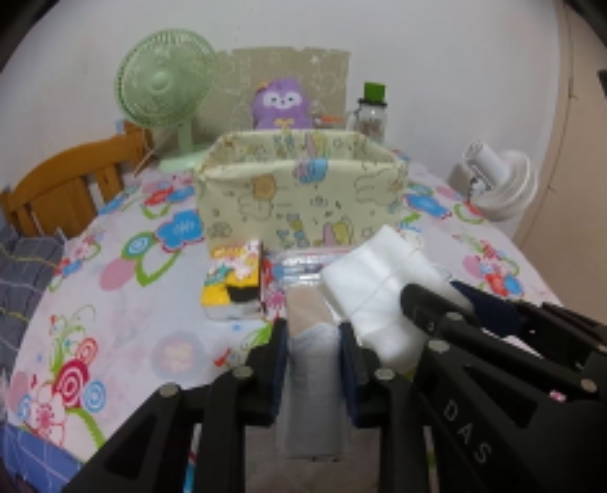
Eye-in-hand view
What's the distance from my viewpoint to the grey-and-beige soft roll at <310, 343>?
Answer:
4.0 inches
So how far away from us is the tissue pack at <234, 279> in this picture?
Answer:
7.4 inches
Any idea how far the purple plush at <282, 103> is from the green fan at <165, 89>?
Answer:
10.7 inches
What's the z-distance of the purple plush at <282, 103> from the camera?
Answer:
19.7 inches
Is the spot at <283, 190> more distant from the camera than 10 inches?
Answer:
no
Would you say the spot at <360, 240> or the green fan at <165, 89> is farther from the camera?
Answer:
the green fan at <165, 89>
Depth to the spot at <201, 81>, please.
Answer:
14.0 inches
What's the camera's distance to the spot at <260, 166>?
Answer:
7.4 inches
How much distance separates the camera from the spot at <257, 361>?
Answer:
3.3 inches
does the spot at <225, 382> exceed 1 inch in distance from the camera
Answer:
yes
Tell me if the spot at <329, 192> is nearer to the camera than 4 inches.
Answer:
no
